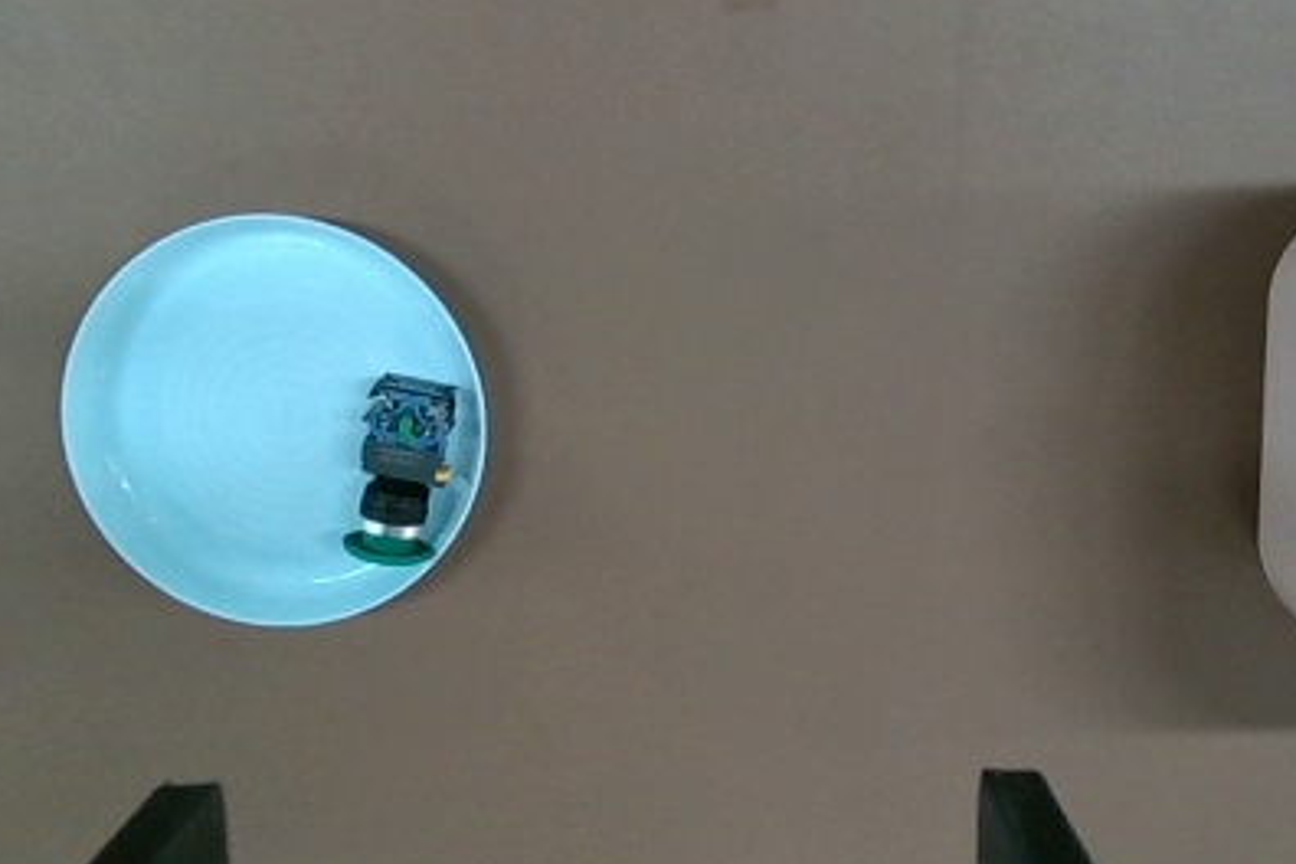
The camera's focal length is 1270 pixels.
[request] If someone slid the blue-green cap at pixel 391,548 over to the blue plate at pixel 194,407, would it travel up or down in the frame?
A: up
B: down
[reply] A
[request] Does the blue plate at pixel 194,407 measure narrower than 100 mm?
A: Yes
B: No
[reply] B
[request] Measured against the blue plate at pixel 194,407, does the blue-green cap at pixel 391,548 sit left or right in the frame?
A: right
B: left
[reply] A
